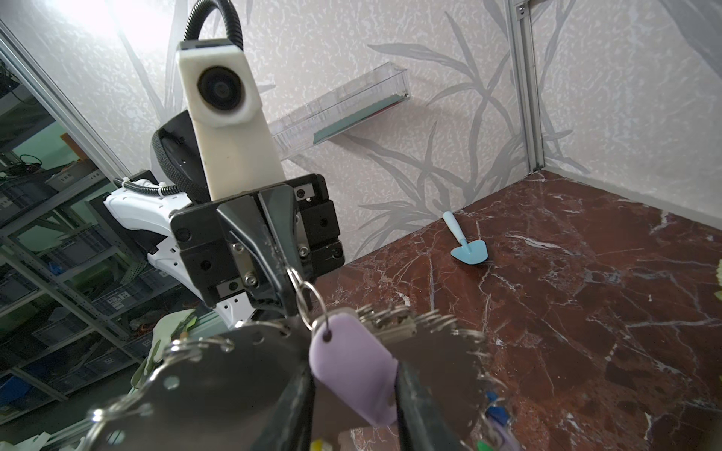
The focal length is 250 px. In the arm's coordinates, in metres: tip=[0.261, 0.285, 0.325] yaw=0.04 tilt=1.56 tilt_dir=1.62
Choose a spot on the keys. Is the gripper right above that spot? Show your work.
Keys: at (348, 363)
Spot straight below the gripper: (348, 372)
Error right in the image ≈ 0.005 m
Error up in the image ≈ -0.004 m
Image right, in the arm's axes = (cos(yaw), sin(yaw)) = (cos(0.04), sin(0.04)) = (0.999, 0.040)
Image up, in the arm's axes = (-sin(yaw), cos(yaw)) = (-0.040, 0.999)
Move = error right × image right + error up × image up = 0.005 × (0.999, 0.040) + (-0.004) × (-0.040, 0.999) = (0.005, -0.004) m
Target = tip + move = (0.261, 0.285) + (0.005, -0.004) = (0.266, 0.281) m
Length of the move = √(0.005² + (-0.004)²) = 0.006 m
Lined up (within 0.02 m)? 0.006 < 0.02, so yes
